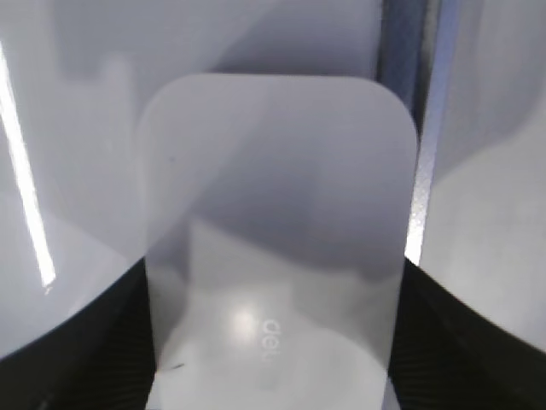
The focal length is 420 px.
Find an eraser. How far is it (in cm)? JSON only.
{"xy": [278, 239], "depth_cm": 9.4}
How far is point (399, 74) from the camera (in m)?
0.111
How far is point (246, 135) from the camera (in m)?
0.089
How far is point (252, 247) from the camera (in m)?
0.095
